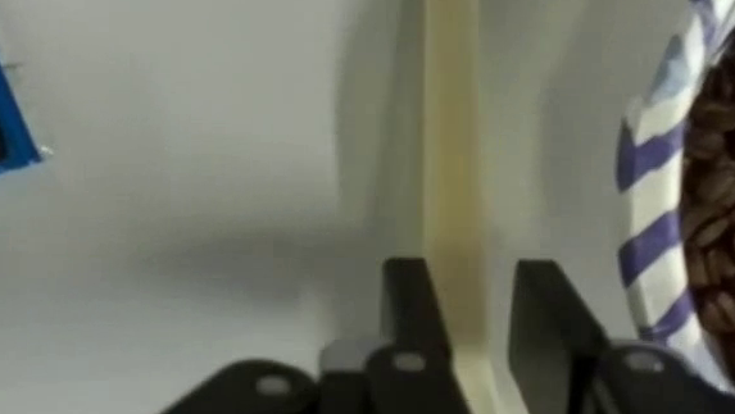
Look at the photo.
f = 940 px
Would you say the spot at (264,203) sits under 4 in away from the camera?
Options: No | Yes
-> No
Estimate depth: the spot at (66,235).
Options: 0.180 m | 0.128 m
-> 0.180 m
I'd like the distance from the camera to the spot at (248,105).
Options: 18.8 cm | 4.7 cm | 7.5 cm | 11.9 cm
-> 18.8 cm
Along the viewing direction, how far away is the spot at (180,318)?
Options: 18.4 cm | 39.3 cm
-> 18.4 cm
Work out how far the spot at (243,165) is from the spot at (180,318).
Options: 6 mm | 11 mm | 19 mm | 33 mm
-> 33 mm
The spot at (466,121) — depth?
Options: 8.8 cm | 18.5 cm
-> 18.5 cm
